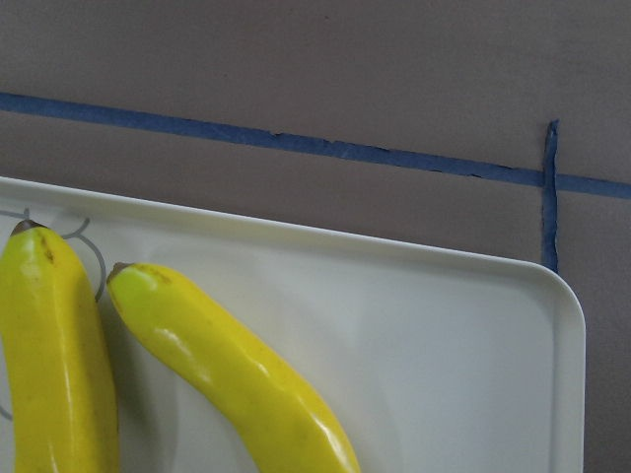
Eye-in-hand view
distance from camera to pixel (532, 248)? A rough figure will do. Reply in plain English. 263 millimetres from the camera.
distance from camera to pixel (350, 75)? A rough figure will do. Reply in plain English. 267 millimetres from the camera.
distance from camera to pixel (621, 56)? A rough figure will do. Reply in plain English. 296 millimetres from the camera.
distance from camera to pixel (377, 383)? A rough figure will do. Reply in plain English. 236 millimetres from the camera.
distance from camera to pixel (116, 170)? A rough figure will do. Reply in plain English. 239 millimetres from the camera.
distance from camera to pixel (193, 359)? A rough figure will do. Reply in plain English. 193 millimetres from the camera.
Pixel (548, 130) is how far from the camera? A rough figure will do. Reply in plain English. Around 278 millimetres.
Between pixel (116, 170) and pixel (193, 359), how far is it? A rough figure will do. Reply in plain English. Roughly 111 millimetres in a straight line.
